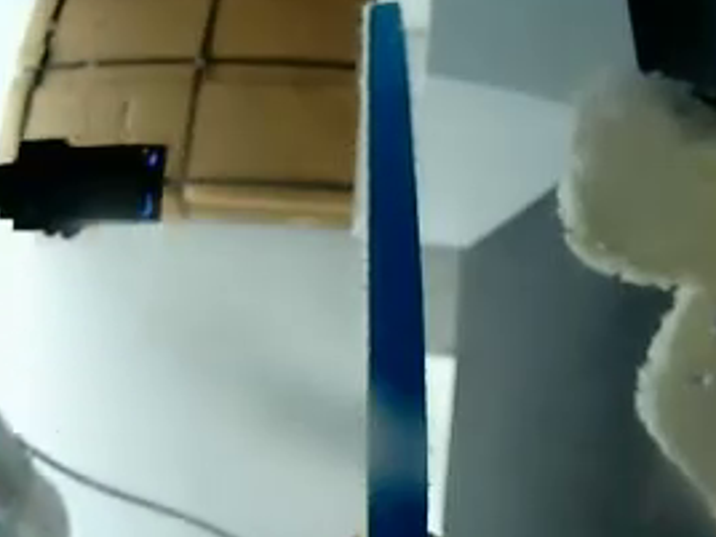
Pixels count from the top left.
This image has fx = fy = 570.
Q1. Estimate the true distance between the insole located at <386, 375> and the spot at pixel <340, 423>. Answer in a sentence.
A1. As the crow flies, the insole located at <386, 375> to the spot at pixel <340, 423> is 4.7 feet.

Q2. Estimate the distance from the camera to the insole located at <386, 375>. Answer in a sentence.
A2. The distance between the lens and the insole located at <386, 375> is 0.3 feet.

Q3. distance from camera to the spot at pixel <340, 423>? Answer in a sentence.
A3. The spot at pixel <340, 423> has a depth from the camera of 4.8 feet.

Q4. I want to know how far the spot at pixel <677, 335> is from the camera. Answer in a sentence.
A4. In this image, the depth of the spot at pixel <677, 335> is roughly 0.4 feet.

